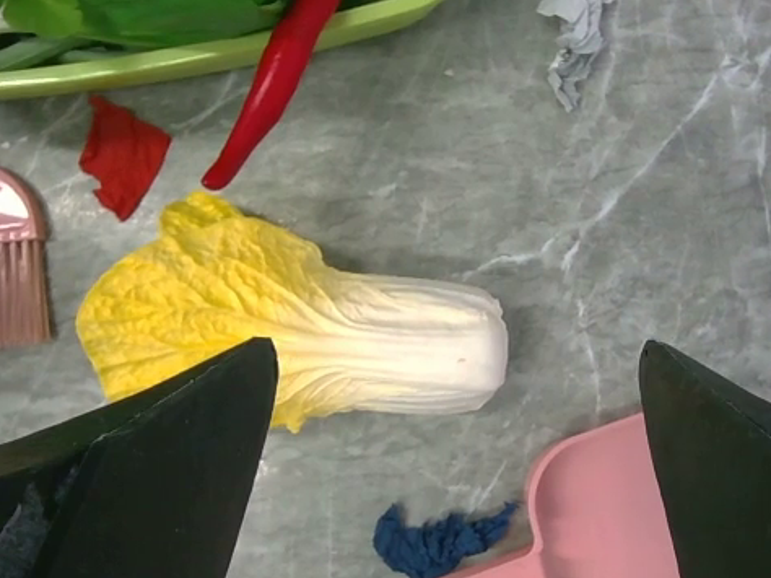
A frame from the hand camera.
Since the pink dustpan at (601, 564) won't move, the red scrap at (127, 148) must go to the right in the image to meet it.
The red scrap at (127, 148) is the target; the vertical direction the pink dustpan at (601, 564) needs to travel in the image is up.
